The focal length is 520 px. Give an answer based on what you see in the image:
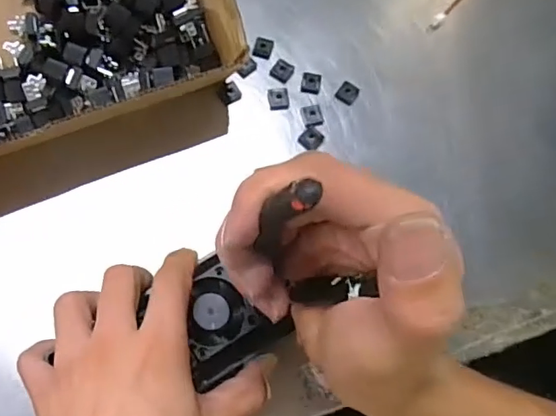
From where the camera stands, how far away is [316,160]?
0.620 feet

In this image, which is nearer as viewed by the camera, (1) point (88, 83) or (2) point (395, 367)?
(2) point (395, 367)

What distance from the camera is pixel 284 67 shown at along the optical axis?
1.235 ft

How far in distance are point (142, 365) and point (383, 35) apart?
0.965ft

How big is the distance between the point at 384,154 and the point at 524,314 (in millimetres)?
131

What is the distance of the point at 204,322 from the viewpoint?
0.280 metres

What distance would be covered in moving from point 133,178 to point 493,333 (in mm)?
245

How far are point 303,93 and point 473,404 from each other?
0.218 m

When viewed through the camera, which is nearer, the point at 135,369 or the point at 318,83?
the point at 135,369

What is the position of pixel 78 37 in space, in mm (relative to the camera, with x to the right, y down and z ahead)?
(-128, -110, 325)

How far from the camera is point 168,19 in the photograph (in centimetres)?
33.4

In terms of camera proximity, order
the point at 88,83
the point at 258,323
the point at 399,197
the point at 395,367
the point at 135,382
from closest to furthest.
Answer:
1. the point at 395,367
2. the point at 399,197
3. the point at 135,382
4. the point at 258,323
5. the point at 88,83

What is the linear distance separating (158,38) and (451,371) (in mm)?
250

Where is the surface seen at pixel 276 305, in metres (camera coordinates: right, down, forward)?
(-0.001, 0.040, 0.215)

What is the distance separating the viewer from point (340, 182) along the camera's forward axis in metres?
0.190

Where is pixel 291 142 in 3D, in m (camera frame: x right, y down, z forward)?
(0.007, -0.044, 0.365)

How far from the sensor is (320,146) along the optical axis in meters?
0.366

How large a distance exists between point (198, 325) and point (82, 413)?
0.260 ft

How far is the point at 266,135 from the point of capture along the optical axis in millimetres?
365

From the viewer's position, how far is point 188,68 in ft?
1.133

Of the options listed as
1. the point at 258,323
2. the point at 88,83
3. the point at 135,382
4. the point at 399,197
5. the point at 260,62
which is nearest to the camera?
the point at 399,197

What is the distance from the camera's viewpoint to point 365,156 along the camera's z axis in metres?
0.373

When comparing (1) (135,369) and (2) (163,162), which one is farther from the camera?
(2) (163,162)
